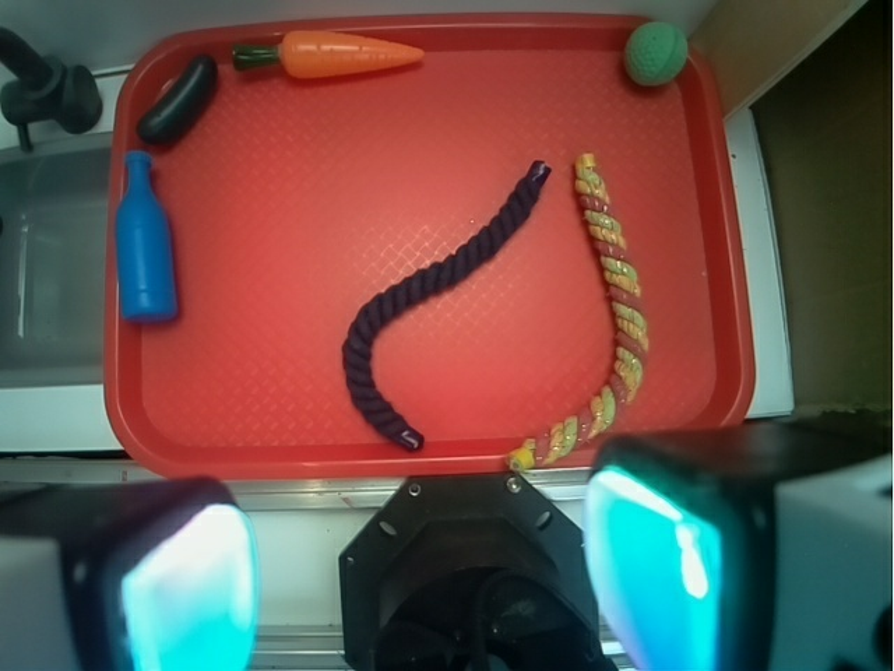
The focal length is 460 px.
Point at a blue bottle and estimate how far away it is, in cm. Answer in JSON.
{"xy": [144, 259], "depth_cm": 27.4}
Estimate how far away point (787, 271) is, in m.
0.31
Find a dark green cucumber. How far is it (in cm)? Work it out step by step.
Location: (179, 98)
Endpoints: (167, 90), (199, 118)
Size in the image = √((199 - 167)² + (118 - 90)²) = 43 px
Physical size ≈ 2.7 cm
Depth = focal length · physical size / size in the image = 460 · 2.7 / 43 = 28.9 cm
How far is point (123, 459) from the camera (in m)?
0.29
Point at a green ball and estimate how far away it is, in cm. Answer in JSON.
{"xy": [655, 53], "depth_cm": 29.0}
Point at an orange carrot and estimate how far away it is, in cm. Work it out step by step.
Location: (342, 56)
Endpoints: (233, 54), (422, 54)
Size in the image = 422 - 233 = 189 px
Physical size ≈ 12.7 cm
Depth = focal length · physical size / size in the image = 460 · 12.7 / 189 = 30.9 cm
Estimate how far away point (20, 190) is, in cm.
30.5
